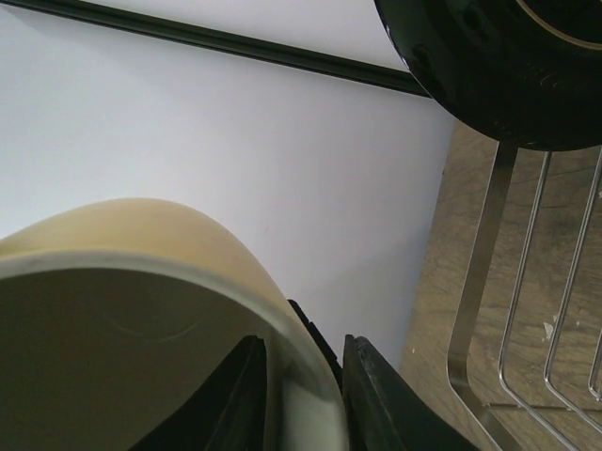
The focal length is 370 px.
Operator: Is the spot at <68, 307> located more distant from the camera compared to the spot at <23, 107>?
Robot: no
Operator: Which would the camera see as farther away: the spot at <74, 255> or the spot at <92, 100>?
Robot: the spot at <92, 100>
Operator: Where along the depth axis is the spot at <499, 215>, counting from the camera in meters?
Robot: 0.246 m
